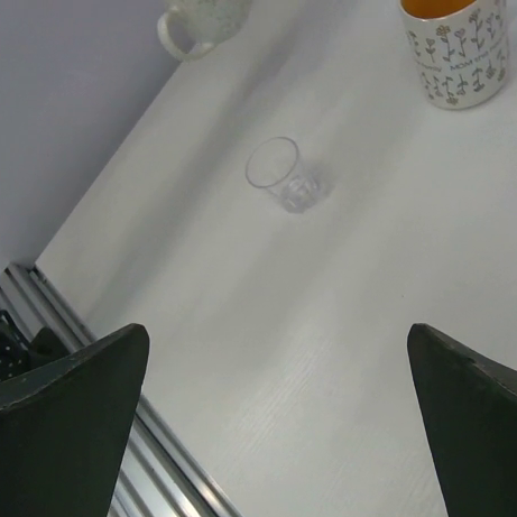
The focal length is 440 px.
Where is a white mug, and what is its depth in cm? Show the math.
Location: (461, 51)
Edges: (415, 61), (508, 49)
Size in the image = √((508 − 415)² + (61 − 49)²) = 94 px
Physical size ≈ 8.5 cm
Distance from the camera = focal length × physical size / size in the image = 440 × 8.5 / 94 = 39.8 cm
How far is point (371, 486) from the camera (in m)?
0.361
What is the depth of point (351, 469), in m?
0.374
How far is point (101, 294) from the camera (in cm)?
62.2
